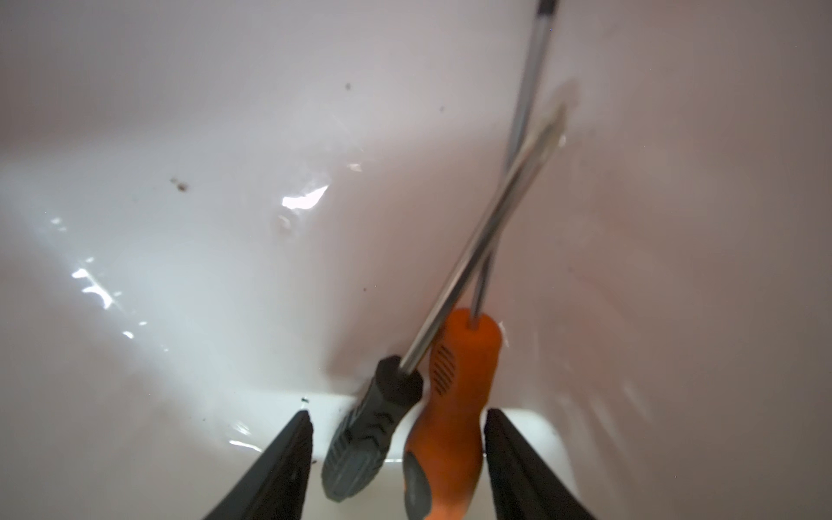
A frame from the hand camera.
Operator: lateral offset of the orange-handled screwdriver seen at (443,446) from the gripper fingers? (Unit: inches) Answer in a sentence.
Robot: The left-right offset of the orange-handled screwdriver seen at (443,446) with respect to the end effector is 0.4 in right.
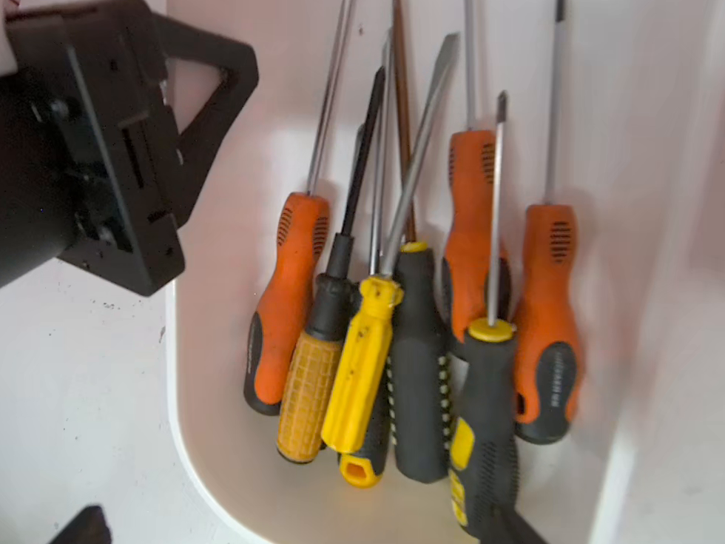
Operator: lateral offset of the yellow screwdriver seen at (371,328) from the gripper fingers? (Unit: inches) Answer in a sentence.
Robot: The left-right offset of the yellow screwdriver seen at (371,328) with respect to the end effector is 1.0 in right.
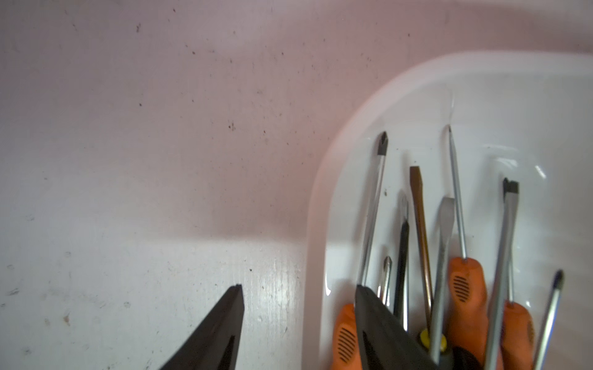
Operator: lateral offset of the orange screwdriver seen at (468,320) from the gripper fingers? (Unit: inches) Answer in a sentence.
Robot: The left-right offset of the orange screwdriver seen at (468,320) with respect to the end effector is 3.9 in right.
